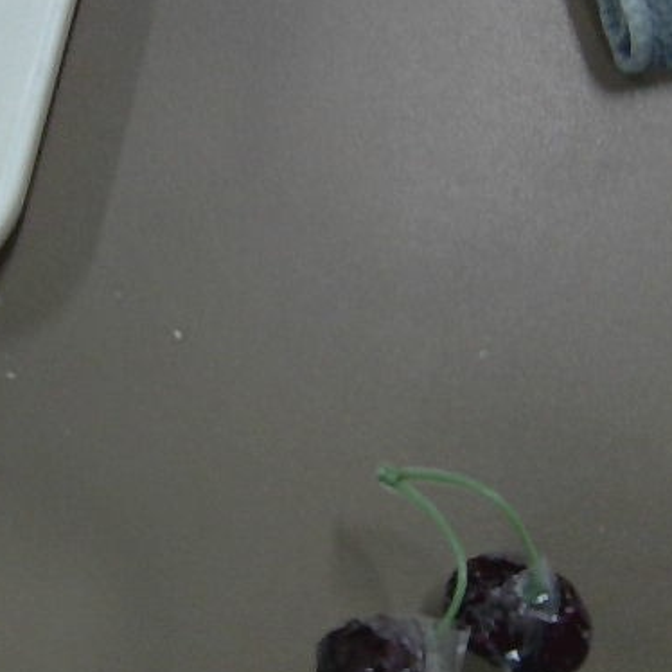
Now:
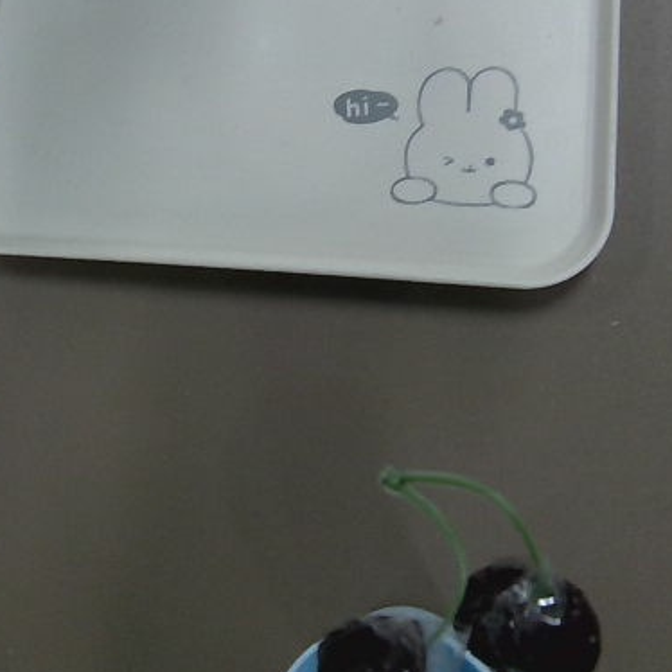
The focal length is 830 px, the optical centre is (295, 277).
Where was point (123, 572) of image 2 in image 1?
out of view
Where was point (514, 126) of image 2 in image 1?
out of view
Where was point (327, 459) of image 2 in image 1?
out of view
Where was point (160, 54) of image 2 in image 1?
out of view
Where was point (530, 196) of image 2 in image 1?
out of view
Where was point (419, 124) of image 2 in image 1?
out of view
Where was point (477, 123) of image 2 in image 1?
out of view
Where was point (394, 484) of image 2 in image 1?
out of view
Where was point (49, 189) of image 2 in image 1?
out of view
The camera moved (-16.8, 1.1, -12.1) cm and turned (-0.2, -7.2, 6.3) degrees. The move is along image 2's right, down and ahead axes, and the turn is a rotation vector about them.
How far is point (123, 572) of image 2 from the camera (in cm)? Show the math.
Same point in image 1: out of view, so can't triangulate
Estimated depth ≈ 34.7 cm
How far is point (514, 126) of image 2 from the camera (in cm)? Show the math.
Same point in image 1: out of view, so can't triangulate
Estimated depth ≈ 35.2 cm
